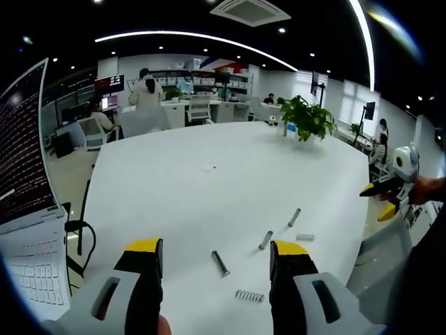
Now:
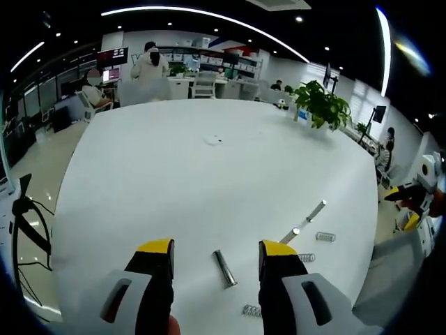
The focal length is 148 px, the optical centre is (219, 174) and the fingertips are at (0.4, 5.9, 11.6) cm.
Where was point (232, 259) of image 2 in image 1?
[228, 255]
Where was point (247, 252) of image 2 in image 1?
[239, 250]
